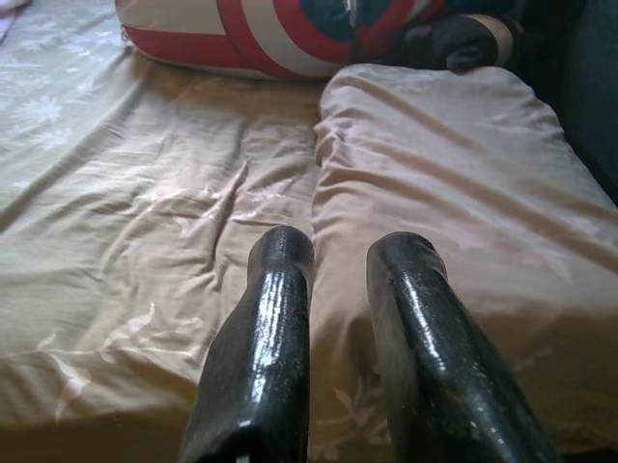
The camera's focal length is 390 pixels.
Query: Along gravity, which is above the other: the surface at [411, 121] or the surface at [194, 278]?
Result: The surface at [411, 121]
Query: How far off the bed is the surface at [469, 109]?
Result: 0.119 m
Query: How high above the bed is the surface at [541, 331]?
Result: 0.114 m
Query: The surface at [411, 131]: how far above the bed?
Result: 0.110 m
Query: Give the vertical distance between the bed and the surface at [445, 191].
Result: 0.123 m
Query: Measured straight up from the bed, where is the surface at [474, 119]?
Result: 0.119 m
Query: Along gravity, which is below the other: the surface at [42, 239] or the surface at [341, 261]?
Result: The surface at [42, 239]
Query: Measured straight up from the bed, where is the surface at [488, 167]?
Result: 0.127 m
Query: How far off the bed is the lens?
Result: 0.415 m
